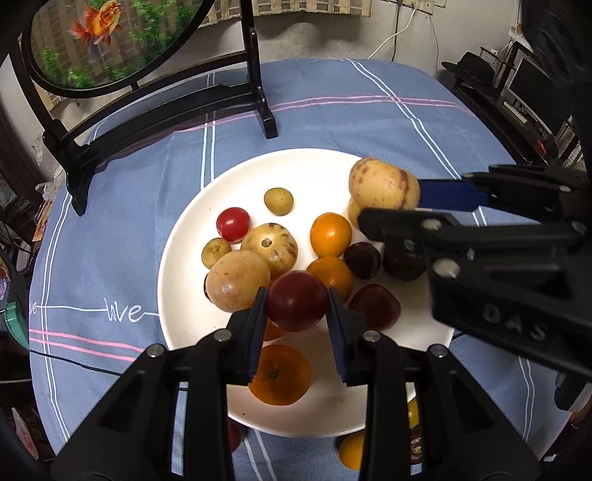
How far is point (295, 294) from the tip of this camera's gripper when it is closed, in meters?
0.029

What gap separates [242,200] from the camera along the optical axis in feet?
0.709

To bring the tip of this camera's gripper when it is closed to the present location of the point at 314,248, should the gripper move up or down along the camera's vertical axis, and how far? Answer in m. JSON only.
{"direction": "up", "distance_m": 0.024}

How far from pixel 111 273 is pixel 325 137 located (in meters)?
0.315

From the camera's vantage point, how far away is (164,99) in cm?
35.6

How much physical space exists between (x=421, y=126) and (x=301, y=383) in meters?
0.357

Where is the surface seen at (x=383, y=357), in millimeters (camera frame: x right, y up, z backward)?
(29, -41, -64)

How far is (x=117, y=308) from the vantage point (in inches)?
6.82

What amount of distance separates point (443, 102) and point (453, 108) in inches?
0.93

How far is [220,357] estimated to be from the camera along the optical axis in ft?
0.217

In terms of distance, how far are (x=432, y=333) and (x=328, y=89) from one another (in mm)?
375

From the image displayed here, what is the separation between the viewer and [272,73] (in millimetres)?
369

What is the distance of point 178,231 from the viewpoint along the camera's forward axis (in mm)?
184

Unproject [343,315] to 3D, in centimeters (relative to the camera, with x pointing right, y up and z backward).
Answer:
(2.1, -3.5, -9.2)

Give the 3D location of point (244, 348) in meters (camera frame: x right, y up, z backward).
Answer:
(-0.019, -0.041, -0.073)

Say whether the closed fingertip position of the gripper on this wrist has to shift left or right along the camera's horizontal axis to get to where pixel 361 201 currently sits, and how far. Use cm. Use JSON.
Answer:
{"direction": "right", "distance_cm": 3.4}

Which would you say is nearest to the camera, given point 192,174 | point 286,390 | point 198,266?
point 286,390

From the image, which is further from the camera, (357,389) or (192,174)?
(192,174)

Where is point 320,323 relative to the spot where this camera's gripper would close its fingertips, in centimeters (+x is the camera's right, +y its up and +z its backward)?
(2.0, -3.7, -4.2)

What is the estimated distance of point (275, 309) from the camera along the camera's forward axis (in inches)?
4.04

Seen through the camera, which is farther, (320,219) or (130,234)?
(130,234)

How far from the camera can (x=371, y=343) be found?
71 mm

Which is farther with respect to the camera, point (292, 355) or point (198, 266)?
point (198, 266)

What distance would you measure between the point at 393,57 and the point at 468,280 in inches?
45.53

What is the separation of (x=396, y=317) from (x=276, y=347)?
88mm

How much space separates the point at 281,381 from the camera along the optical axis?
0.396 ft

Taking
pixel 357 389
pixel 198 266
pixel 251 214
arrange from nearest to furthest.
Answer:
1. pixel 357 389
2. pixel 198 266
3. pixel 251 214
